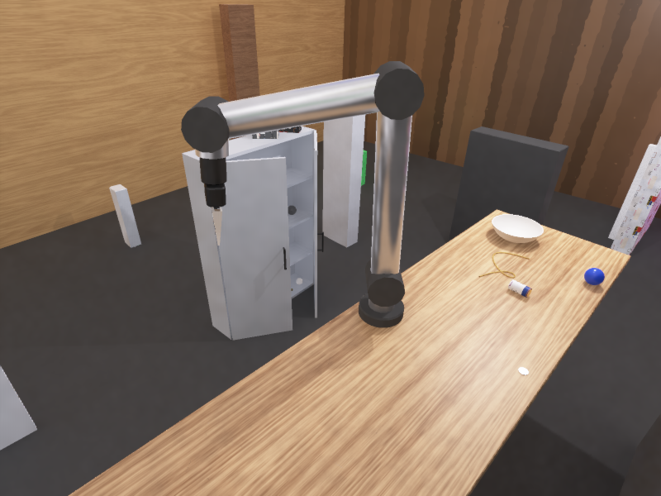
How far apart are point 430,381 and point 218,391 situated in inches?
50.81

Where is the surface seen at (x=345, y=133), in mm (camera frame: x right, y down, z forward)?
(100, -748, 2660)

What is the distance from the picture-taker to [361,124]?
2.650 metres

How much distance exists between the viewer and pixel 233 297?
208.6cm

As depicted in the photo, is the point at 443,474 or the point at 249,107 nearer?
the point at 443,474

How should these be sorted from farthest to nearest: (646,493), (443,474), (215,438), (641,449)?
(641,449), (646,493), (215,438), (443,474)

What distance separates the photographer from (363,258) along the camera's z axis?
2963 millimetres

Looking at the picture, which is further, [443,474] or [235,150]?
[235,150]

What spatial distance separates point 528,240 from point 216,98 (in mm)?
1185

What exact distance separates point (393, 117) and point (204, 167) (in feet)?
1.453

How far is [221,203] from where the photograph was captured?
0.972 meters

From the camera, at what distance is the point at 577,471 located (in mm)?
1652

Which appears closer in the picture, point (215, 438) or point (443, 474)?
point (443, 474)

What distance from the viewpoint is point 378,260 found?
1.062 metres

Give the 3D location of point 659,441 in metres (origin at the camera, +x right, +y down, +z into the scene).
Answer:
(1.115, 0.656, 1.378)

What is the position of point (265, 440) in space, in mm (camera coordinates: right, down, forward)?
(-135, 401, 849)

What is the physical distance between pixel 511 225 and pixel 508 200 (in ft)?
3.699

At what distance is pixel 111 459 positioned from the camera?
165.8 cm

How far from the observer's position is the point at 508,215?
163.9cm

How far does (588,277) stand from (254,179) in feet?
4.342

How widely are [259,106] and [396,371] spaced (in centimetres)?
70.0

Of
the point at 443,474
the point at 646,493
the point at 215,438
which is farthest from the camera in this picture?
the point at 646,493

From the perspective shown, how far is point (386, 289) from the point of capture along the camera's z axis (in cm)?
108.1
